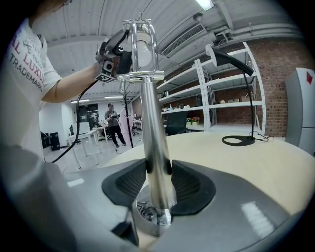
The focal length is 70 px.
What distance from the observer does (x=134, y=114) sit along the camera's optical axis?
16.847ft

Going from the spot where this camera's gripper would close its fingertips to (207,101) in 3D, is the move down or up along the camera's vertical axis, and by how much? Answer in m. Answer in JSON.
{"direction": "up", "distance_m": 0.430}

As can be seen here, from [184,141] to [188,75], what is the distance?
5.412 feet

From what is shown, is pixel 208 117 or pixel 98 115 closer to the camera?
pixel 208 117

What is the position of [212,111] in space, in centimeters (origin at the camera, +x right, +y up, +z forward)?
(112.3, 26.4, 135.0)

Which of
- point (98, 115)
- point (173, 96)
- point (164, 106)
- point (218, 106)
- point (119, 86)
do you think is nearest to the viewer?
point (218, 106)

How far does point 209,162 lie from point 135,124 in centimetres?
464.7

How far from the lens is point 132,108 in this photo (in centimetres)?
514.1

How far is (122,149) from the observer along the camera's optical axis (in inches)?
89.16

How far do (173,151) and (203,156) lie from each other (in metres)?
0.140

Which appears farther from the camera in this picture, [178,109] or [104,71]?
[178,109]

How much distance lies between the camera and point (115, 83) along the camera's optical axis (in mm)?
3118

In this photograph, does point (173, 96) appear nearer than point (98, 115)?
Yes

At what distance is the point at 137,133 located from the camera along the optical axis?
390.4 centimetres

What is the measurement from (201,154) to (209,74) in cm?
188.2

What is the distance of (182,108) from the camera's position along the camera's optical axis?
1.696 m

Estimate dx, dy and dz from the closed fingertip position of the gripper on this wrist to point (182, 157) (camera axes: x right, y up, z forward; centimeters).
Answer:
(10.5, -8.7, 18.5)

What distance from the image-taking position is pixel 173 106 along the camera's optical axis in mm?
2556

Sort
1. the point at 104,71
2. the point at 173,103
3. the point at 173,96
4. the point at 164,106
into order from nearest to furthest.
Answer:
the point at 104,71, the point at 173,96, the point at 173,103, the point at 164,106

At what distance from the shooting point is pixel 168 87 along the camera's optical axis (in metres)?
2.178

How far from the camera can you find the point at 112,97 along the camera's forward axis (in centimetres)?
389.6

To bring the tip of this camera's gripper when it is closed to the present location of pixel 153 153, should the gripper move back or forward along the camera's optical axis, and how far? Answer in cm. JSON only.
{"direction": "back", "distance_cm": 2.3}

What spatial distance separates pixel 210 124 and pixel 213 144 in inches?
40.75

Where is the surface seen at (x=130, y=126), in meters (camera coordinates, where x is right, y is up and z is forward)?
(-0.758, -0.057, 1.904)

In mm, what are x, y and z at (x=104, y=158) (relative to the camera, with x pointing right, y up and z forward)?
(-1499, -926, 1673)

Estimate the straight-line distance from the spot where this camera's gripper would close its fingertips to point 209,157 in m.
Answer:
0.265

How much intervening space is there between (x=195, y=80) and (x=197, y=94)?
38.2 centimetres
